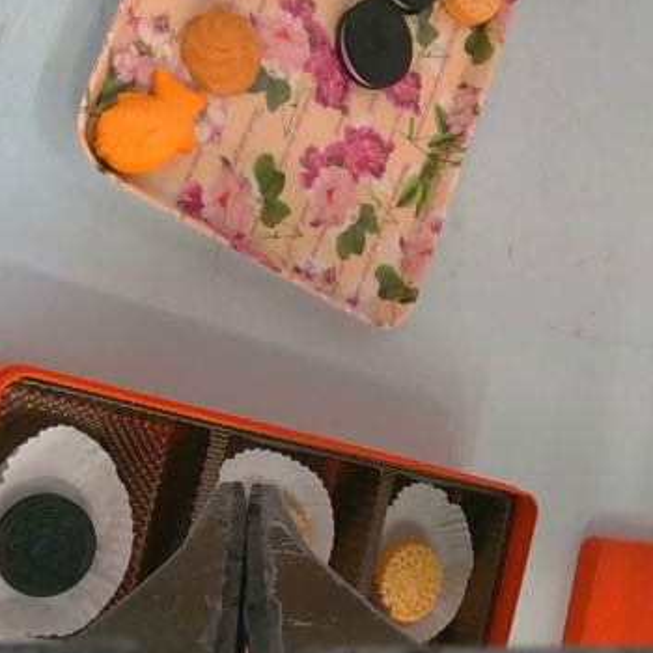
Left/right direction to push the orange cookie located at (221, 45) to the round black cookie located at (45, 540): left.
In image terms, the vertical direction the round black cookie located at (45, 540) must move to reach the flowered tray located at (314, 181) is up.
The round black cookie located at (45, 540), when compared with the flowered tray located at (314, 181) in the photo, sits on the left.
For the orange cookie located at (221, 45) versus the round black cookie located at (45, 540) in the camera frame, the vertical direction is up.
